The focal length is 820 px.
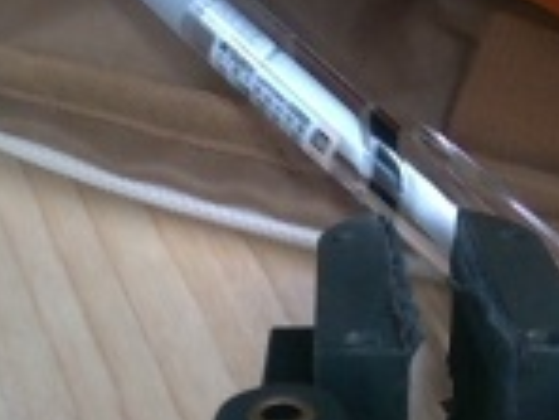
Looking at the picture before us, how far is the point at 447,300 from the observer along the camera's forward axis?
0.336 feet

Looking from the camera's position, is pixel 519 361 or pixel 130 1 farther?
pixel 130 1

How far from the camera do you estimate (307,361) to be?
0.081m

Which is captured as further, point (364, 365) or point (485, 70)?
point (485, 70)

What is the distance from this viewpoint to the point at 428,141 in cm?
10.4

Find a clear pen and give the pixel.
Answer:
[213,9]

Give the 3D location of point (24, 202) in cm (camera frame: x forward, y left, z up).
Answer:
(13.4, 4.0, 0.1)

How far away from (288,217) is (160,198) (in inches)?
0.81

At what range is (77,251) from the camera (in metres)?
0.129

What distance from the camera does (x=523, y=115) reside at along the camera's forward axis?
124mm

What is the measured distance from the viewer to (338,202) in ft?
0.415

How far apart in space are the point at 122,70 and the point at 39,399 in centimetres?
5.5

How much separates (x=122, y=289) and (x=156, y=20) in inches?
1.89

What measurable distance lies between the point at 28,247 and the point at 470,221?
7.2 centimetres

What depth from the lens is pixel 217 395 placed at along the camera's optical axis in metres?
0.117

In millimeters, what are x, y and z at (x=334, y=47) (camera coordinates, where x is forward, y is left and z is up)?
(139, -10, 27)

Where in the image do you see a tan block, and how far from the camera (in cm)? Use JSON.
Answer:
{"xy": [542, 96], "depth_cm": 12.5}

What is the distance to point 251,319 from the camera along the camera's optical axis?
0.122 meters

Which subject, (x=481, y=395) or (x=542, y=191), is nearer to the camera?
(x=481, y=395)
